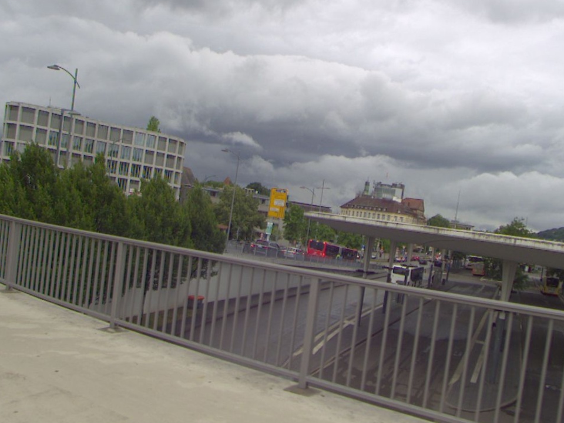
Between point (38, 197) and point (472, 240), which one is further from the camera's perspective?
point (472, 240)

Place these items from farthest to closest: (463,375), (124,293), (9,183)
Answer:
1. (463,375)
2. (9,183)
3. (124,293)

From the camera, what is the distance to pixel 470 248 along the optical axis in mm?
27920

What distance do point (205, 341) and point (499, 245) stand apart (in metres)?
16.6

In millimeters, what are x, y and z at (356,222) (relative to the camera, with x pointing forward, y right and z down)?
(33723, 4383, 680)

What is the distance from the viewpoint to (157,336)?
31.1m

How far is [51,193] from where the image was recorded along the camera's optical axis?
19.6 m

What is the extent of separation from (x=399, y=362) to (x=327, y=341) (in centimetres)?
486

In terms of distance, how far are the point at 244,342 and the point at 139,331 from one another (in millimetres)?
6113

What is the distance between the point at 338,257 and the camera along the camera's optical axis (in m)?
77.3

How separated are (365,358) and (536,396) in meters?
9.41

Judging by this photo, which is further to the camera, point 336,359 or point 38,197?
point 336,359

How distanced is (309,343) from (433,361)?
7.91m

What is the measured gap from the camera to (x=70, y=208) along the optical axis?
65.3 ft

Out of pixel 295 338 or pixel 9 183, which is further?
pixel 295 338

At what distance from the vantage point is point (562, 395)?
31.5m

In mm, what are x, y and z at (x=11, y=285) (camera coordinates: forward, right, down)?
(7859, -3662, 969)

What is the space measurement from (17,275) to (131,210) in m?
17.8

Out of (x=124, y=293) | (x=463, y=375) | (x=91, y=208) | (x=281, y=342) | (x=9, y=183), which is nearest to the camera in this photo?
(x=124, y=293)

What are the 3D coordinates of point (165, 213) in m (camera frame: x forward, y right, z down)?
(30.36, -6.09, 0.14)

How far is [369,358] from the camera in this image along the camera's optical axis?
34.2 meters

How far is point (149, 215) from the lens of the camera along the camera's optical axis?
29.9m

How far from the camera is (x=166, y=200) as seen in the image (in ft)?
102
